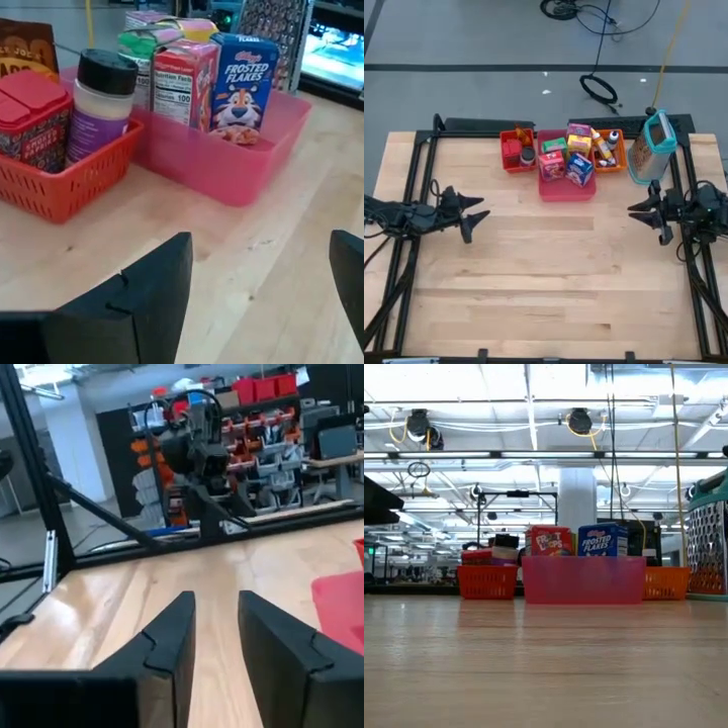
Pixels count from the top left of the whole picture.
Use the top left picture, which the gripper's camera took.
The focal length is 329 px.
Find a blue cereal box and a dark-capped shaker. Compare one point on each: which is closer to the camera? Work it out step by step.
Blue cereal box: pixel (242, 75), depth ≈ 36.9 cm
Dark-capped shaker: pixel (100, 101), depth ≈ 25.9 cm
Comparison: 25.9 < 36.9
Closer: dark-capped shaker
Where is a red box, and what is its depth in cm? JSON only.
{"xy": [14, 115], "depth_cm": 22.6}
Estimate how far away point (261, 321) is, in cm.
22.2
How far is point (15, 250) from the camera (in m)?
0.230
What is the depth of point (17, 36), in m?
0.265
